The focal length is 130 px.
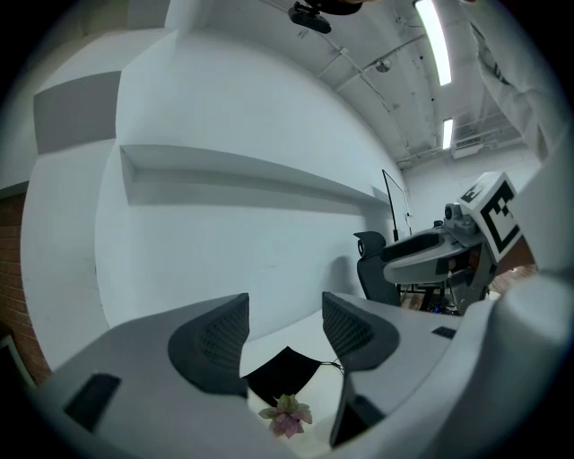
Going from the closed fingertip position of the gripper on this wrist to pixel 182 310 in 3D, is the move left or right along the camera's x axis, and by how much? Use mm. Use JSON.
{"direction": "left", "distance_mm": 66}

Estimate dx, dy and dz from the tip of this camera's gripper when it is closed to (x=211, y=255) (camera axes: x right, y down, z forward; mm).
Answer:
(-294, 53, 362)

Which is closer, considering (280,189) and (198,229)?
(198,229)

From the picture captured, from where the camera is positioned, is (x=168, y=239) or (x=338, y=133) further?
(x=338, y=133)

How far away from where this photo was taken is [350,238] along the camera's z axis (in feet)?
3.389

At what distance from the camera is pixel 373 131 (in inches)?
79.51

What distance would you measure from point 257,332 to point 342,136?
145.9cm

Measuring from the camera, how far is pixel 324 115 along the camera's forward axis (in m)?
0.881

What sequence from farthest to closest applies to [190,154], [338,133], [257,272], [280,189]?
[338,133] > [280,189] > [257,272] > [190,154]

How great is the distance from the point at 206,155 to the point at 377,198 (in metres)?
1.419

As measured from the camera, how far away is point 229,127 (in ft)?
1.370

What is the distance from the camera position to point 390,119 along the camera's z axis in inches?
66.43

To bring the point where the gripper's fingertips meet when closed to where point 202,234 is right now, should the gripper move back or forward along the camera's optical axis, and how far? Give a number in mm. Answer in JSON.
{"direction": "forward", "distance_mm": 355}

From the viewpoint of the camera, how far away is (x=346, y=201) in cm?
108.3

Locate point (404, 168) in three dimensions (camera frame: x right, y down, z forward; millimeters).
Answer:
(3809, -1920, 3371)

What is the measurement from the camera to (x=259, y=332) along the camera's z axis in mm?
521

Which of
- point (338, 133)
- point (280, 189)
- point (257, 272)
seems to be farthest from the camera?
point (338, 133)

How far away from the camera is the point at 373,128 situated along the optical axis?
6.502 feet

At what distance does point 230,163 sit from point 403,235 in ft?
5.283

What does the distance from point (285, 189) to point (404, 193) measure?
4011mm

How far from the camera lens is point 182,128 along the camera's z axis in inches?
12.55

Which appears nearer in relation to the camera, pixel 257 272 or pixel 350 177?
pixel 257 272

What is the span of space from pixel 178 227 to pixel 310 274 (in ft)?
2.229

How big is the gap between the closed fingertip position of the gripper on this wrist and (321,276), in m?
0.751

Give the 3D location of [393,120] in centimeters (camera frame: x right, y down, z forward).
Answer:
(195.4, -197.3, 169.4)

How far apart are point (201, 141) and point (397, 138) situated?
365.4cm

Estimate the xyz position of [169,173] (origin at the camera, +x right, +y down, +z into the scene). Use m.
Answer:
(-0.453, -0.213, 0.410)
